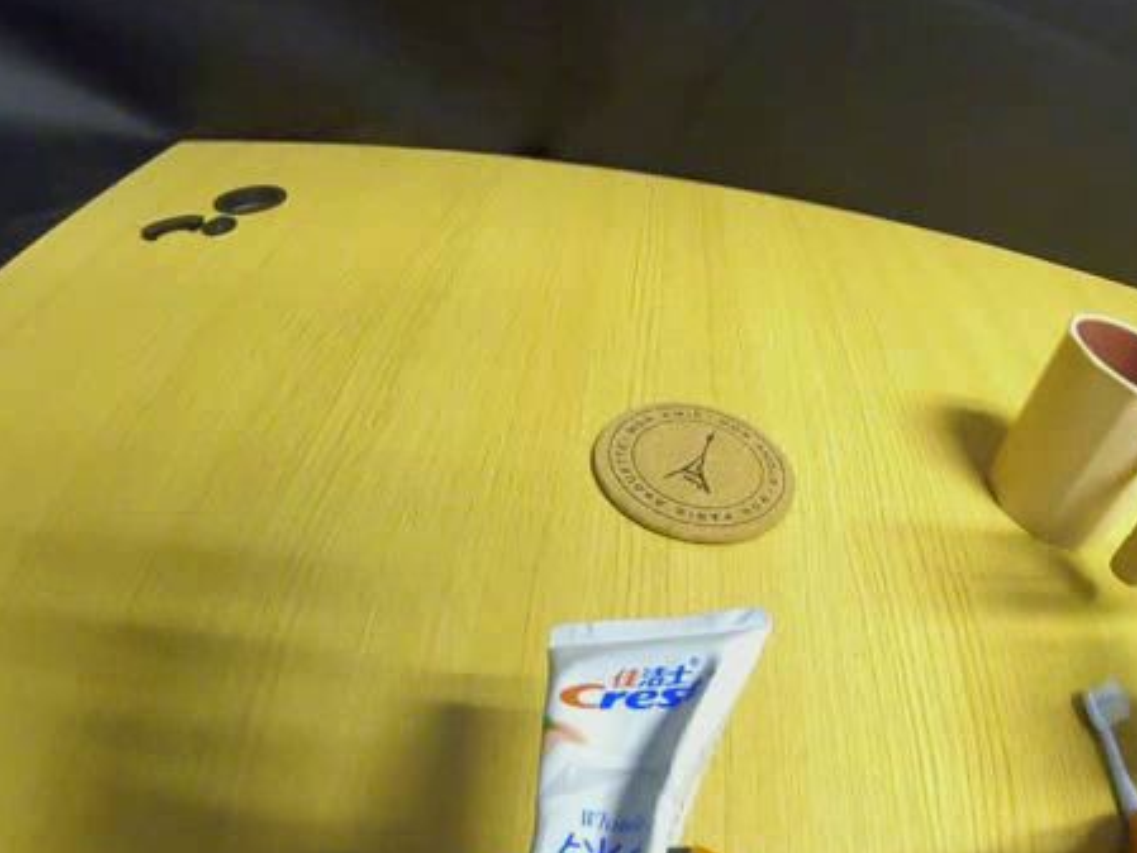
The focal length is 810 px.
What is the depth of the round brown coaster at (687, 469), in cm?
35.9
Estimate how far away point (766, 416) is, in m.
0.392
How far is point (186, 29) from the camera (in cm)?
45.6
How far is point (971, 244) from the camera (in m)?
0.615
